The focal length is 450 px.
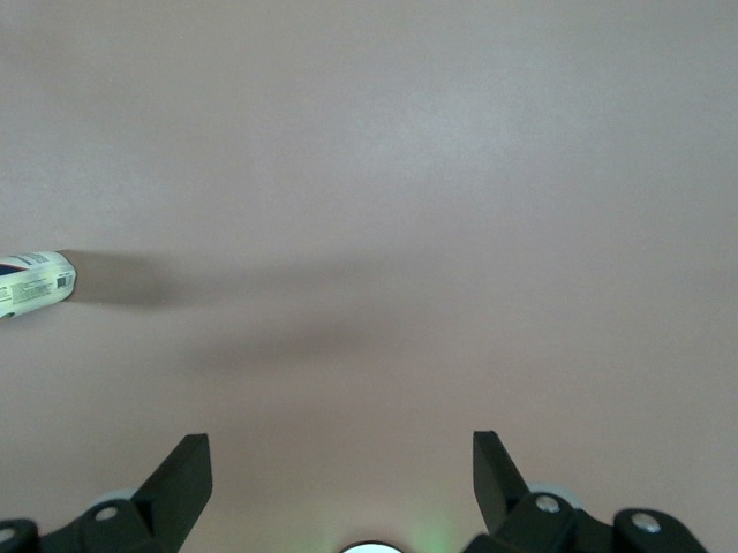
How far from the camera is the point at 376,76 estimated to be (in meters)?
0.558

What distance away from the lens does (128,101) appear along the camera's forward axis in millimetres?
570

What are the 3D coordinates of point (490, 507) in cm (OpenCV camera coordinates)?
(3.5, 6.8, 13.1)

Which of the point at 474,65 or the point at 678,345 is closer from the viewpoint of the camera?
the point at 474,65

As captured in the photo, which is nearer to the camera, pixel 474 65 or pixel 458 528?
pixel 474 65

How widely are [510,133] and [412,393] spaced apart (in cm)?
37.8

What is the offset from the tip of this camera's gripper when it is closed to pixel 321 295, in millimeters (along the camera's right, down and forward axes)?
(-59, -36, 451)

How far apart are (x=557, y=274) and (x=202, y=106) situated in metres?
0.517

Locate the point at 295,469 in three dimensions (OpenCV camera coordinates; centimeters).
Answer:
(-11.4, 28.8, 66.8)

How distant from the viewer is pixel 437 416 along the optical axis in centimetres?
64.6

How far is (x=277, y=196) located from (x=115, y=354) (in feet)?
1.082

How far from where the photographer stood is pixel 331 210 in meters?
0.592

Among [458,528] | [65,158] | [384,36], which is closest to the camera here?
[384,36]

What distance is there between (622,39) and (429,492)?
0.668m

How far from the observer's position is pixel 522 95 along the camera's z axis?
55.9cm

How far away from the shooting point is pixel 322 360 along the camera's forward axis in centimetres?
63.3

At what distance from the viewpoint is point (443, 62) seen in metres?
0.553

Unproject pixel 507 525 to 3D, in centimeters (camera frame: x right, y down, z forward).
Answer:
(3.2, 5.8, 10.3)

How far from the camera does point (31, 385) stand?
2.128ft

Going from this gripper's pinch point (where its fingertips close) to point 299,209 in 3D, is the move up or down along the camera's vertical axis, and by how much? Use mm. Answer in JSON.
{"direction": "up", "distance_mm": 152}

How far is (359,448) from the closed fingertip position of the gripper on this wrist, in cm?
53.1

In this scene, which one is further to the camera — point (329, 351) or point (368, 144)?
point (329, 351)

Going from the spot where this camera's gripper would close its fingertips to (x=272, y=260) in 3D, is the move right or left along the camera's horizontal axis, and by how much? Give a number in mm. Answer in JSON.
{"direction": "left", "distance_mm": 124}

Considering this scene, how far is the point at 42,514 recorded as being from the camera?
692 mm

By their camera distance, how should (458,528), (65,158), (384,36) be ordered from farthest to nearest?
1. (458,528)
2. (65,158)
3. (384,36)

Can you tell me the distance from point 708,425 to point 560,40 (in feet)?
1.887

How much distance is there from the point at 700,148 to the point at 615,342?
0.275 m
